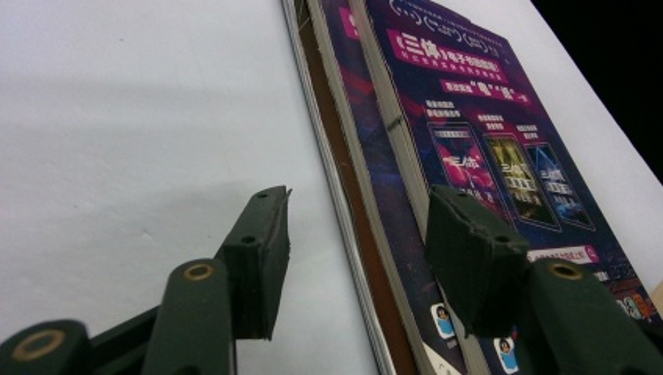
- Find out if the spot at (x=32, y=121) is farther than 30 centimeters from the camera
Answer yes or no.
- no
- Say the depth of the spot at (x=357, y=361). Measure in centimeters.
- 12.4 centimeters
- please estimate depth for the spot at (x=549, y=192)
Measure in centimeters.
- 21.7 centimeters
- In this picture, how far from the camera is the spot at (x=252, y=358), in centimeters?
- 10.7 centimeters
